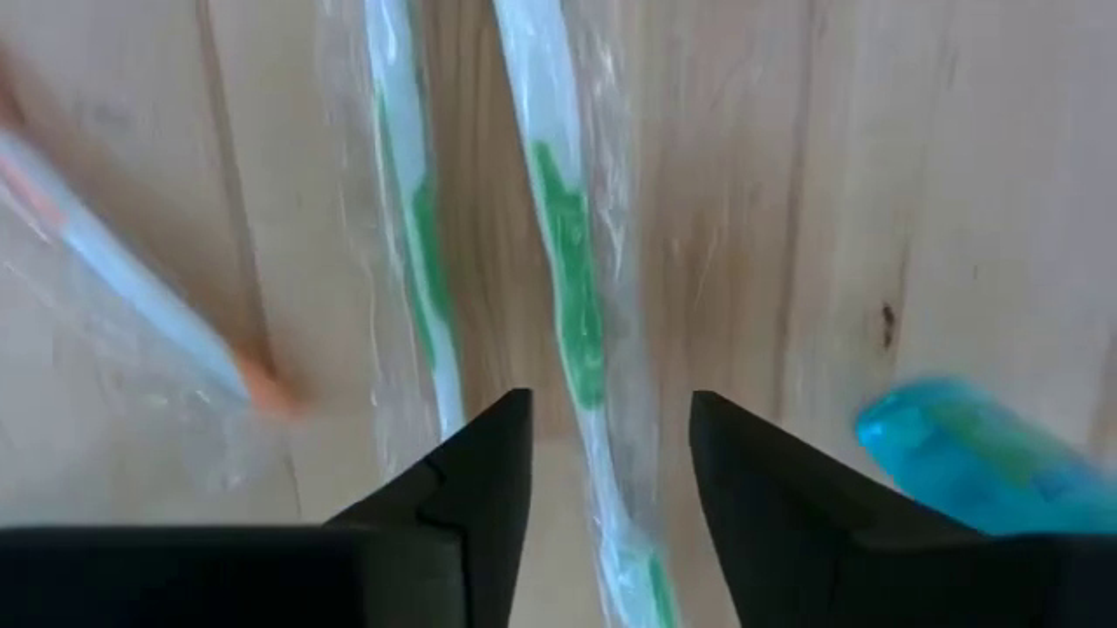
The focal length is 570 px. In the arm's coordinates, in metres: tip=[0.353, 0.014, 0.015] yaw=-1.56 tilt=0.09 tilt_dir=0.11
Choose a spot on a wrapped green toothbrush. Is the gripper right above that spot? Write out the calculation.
Wrapped green toothbrush: at (568, 279)
Where the gripper would land: (605, 366)
Gap right in the picture ≈ -0.009 m
Gap up in the picture ≈ 0.021 m
Picture right, in the arm's axes = (cos(yaw), sin(yaw)) = (cos(-1.56), sin(-1.56)) = (0.011, -1.000)
Picture up, in the arm's axes = (-sin(yaw), cos(yaw)) = (1.000, 0.011)
Move = gap right · picture right + gap up · picture up = -0.009 · (0.011, -1.000) + 0.021 · (1.000, 0.011) = (0.021, 0.009) m
New position = tip + move = (0.353, 0.014) + (0.021, 0.009) = (0.374, 0.023) m
Distance to move = √(0.021² + 0.009²) = 0.023 m
Lined up (within 0.02 m)? 0.023 ≥ 0.02, so no
